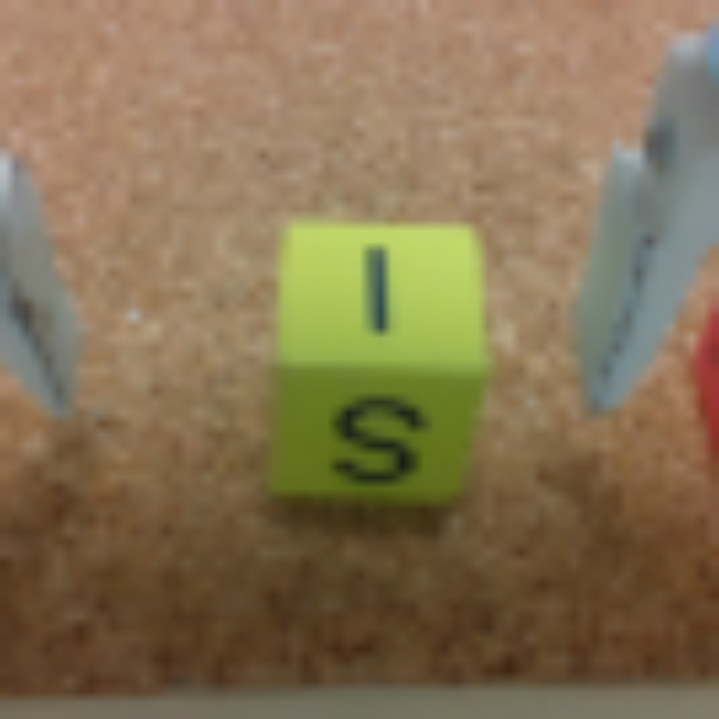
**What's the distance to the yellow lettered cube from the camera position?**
6.8 in.

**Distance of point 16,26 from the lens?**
11.3 in.

